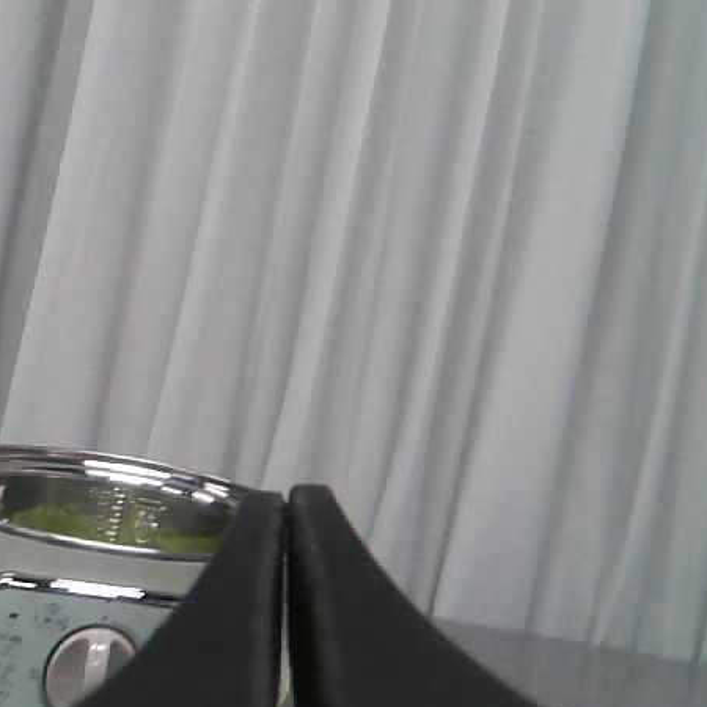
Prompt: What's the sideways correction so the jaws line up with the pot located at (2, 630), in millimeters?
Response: left: 116 millimeters

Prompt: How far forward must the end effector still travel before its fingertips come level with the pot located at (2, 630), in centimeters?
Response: roughly 16.9 centimeters

